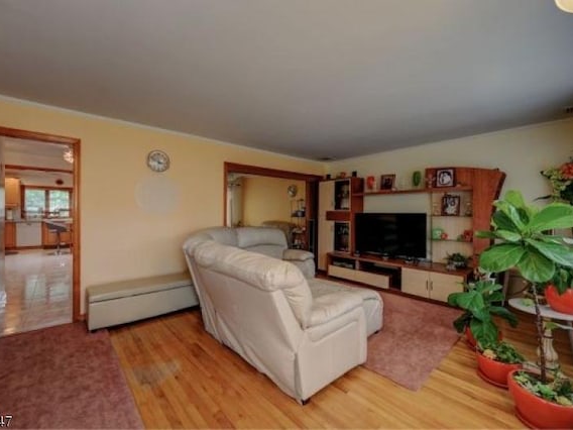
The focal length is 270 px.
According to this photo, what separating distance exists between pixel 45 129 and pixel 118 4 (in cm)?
217

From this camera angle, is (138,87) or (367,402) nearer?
(367,402)

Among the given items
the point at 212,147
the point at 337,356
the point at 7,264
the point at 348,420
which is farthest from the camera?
the point at 7,264

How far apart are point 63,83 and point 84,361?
2.36 m

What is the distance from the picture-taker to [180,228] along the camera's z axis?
12.4 ft

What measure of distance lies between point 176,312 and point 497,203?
338 cm

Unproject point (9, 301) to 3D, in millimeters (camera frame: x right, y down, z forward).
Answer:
(-3735, 1161, 3563)

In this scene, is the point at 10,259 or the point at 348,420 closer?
the point at 348,420

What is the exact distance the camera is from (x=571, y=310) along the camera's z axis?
5.96ft

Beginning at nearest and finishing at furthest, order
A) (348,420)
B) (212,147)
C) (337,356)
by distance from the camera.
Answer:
1. (348,420)
2. (337,356)
3. (212,147)

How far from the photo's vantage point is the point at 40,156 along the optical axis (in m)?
6.23

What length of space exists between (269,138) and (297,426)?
11.2 feet

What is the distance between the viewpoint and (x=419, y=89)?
244cm

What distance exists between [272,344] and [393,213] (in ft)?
10.8

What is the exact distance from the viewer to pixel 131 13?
1.48 metres

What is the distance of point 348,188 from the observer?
5.06m

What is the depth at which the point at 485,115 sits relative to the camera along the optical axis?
3101mm

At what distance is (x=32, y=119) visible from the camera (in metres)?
2.74

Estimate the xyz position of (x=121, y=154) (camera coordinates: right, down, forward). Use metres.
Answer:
(-2.02, -0.74, 3.27)

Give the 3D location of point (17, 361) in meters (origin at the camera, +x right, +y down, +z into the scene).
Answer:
(-2.21, 1.21, 2.18)

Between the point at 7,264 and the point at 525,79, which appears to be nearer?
the point at 525,79

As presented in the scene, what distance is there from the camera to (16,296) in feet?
12.4

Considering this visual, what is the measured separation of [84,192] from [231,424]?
2.84 m
